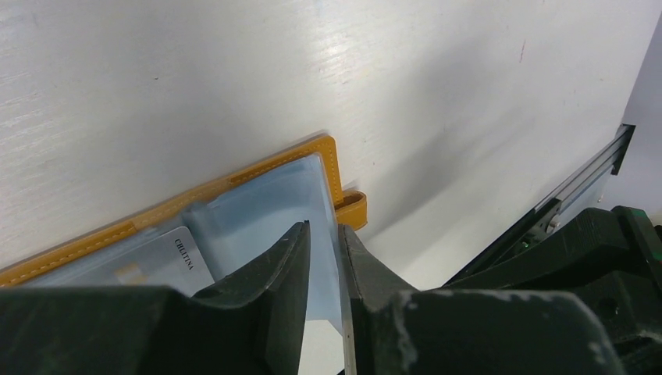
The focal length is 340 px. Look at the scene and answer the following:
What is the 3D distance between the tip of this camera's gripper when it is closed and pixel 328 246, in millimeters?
50

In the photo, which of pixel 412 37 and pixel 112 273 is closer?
pixel 112 273

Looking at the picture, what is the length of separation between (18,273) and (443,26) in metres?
0.234

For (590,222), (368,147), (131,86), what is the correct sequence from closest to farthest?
(131,86), (590,222), (368,147)

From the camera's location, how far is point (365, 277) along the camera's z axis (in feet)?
0.276

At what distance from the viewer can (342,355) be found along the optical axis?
0.288 meters

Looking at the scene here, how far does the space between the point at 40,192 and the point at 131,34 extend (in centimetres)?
6.3

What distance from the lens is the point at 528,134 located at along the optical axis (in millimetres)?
328

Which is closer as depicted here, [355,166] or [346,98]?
[346,98]

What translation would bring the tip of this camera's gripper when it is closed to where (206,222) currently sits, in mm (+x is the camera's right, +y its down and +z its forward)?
(-54, -3, 4)

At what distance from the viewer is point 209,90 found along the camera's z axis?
13.7 centimetres

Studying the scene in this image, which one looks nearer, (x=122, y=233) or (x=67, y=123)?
(x=67, y=123)

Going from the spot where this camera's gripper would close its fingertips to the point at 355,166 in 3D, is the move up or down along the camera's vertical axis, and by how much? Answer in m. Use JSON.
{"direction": "up", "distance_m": 0.032}

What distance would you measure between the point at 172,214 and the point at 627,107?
0.661 metres

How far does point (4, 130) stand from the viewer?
4.14 inches

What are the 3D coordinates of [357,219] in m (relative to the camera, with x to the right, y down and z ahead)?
(0.013, 0.017, 0.209)

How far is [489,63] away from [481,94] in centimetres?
2.2

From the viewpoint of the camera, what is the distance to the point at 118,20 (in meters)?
0.111

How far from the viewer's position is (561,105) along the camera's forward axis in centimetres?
34.6

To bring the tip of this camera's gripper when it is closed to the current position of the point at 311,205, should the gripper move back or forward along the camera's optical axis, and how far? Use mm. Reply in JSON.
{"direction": "forward", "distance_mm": 31}

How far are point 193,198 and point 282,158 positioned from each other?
0.149 feet

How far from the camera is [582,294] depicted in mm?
130

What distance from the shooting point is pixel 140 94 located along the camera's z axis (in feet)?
0.402

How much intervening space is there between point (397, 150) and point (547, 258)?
0.106m

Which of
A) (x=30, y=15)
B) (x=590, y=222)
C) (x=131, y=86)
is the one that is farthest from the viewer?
(x=590, y=222)

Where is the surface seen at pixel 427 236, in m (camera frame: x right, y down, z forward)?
(0.079, 0.038, 0.291)

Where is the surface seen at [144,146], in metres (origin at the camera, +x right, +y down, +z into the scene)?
(-0.074, -0.018, 0.131)
